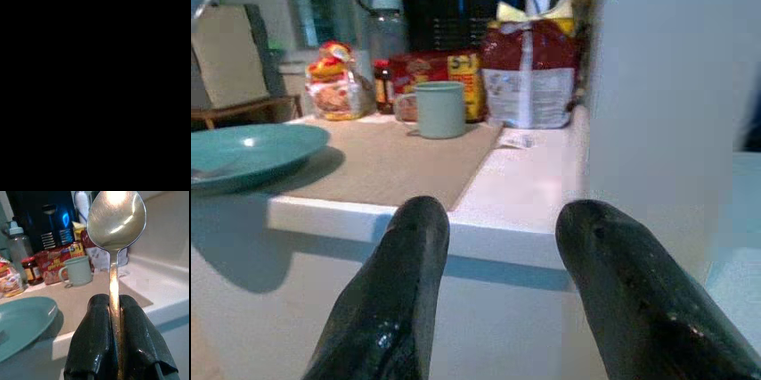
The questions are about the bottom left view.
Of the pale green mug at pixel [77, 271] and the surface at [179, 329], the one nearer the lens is the surface at [179, 329].
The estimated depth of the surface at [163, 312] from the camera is 28.4 centimetres.
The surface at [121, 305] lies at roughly 8.6 centimetres from the camera.
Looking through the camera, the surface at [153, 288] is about 36.3 centimetres away.
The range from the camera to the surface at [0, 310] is 36.9 centimetres.
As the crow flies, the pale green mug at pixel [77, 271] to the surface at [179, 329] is 30.7 centimetres.
